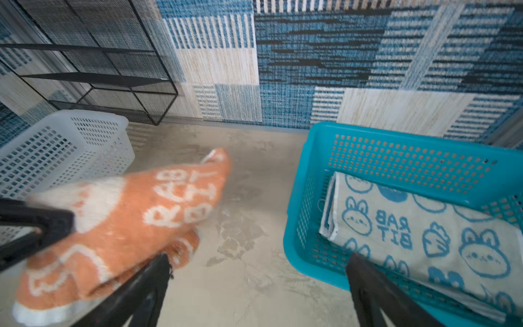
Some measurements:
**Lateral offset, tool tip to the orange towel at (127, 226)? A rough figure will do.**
10 centimeters left.

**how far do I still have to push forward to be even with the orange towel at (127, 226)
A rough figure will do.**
5 centimeters.

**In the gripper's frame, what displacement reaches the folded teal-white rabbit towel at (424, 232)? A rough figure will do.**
27 centimeters right; 14 centimeters down; 16 centimeters forward.

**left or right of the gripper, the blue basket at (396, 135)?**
Right.

